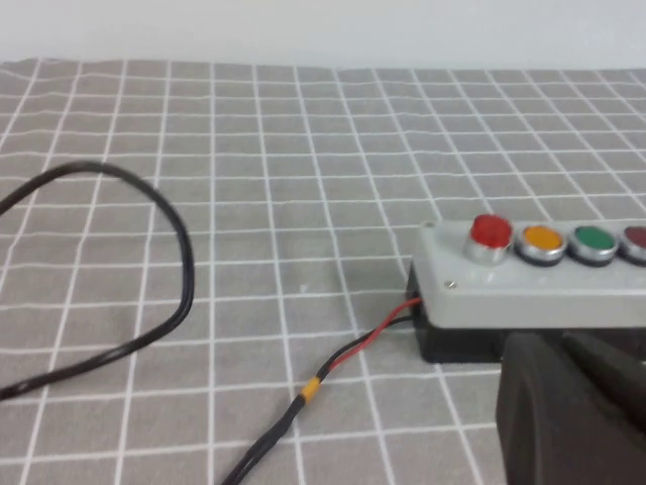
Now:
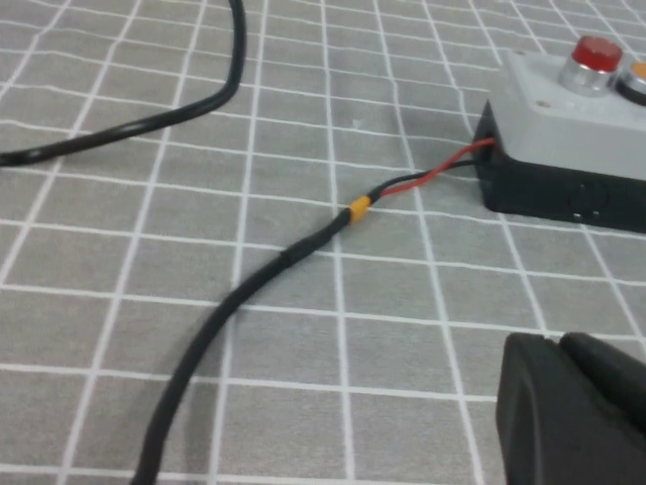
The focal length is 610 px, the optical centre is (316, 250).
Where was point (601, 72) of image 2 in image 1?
[496, 248]
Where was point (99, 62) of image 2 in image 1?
[69, 266]
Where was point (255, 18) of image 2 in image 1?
[205, 185]
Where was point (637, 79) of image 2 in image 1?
[529, 246]
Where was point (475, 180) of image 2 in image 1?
[412, 331]
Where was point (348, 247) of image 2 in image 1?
[306, 429]
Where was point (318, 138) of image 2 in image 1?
[271, 311]
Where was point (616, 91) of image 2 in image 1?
[514, 254]
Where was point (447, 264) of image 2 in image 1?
[393, 431]
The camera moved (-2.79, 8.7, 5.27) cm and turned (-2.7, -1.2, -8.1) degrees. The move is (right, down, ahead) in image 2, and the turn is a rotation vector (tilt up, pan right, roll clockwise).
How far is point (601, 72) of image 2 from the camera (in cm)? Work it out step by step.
Same point in image 1: (496, 248)
Lens distortion: small
With the camera's turn undone = (496, 248) rotated by (2.7, 1.2, 8.1) degrees = (510, 246)
Parallax in y = 246 - 72 = 174 px
Pixels from centre = 246 - 250 = -4 px
Depth = (focal length * move down - pixels from centre * move ahead) / parallax = (610 * 8.7 - (-4) * 5.27) / 174 = (5307 - (-21.08)) / 174 = 5328.08 / 174 = 30.6 cm
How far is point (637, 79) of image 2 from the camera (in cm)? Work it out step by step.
Same point in image 1: (529, 246)
Lens distortion: small
With the camera's turn undone = (529, 246) rotated by (2.7, 1.2, 8.1) degrees = (544, 248)
Parallax in y = 248 - 79 = 169 px
Pixels from centre = 248 - 250 = -2 px
Depth = (focal length * move down - pixels from centre * move ahead) / parallax = (610 * 8.7 - (-2) * 5.27) / 169 = (5307 - (-10.54)) / 169 = 5317.54 / 169 = 31.5 cm
